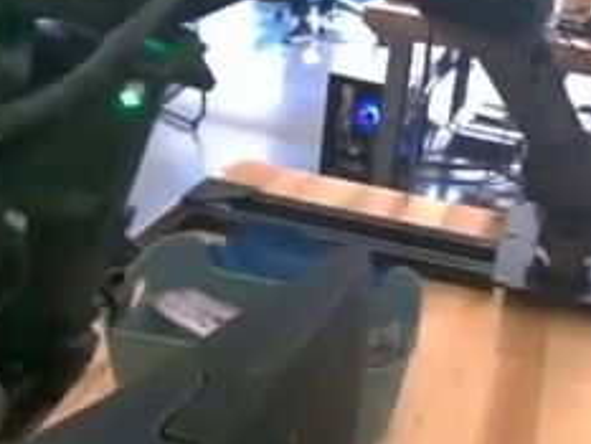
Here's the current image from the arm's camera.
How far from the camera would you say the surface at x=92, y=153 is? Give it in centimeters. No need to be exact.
33cm
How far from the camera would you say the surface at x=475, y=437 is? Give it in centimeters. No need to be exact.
58cm
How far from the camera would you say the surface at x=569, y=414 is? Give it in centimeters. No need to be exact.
60cm
